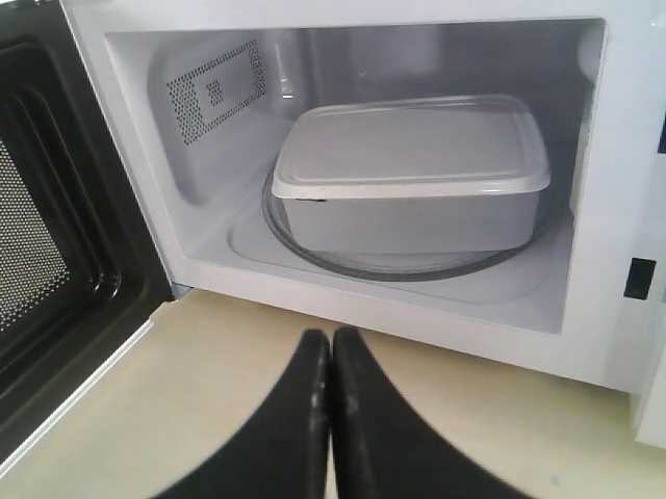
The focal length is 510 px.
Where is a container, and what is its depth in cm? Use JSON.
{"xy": [442, 174], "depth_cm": 33.3}
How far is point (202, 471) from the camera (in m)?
0.065
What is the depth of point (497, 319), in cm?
31.5
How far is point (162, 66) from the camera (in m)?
0.386
